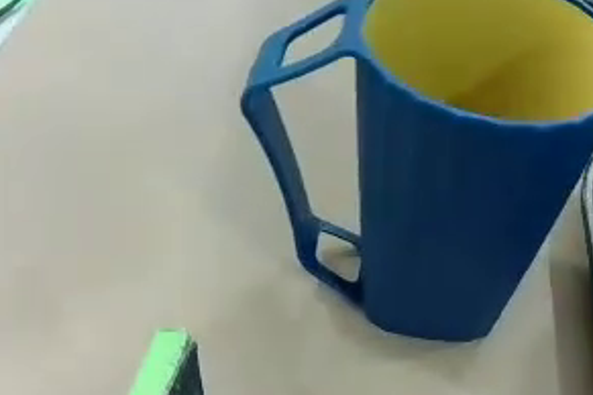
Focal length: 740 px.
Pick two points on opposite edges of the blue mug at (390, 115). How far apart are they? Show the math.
True size ≈ 9.8 cm
Edge pixels: (264, 47), (562, 207)
Size in the image = sqrt((562 - 264)^2 + (207 - 47)^2) = 338 px
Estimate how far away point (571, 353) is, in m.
0.264
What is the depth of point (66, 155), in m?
0.302
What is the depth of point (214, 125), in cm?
32.9
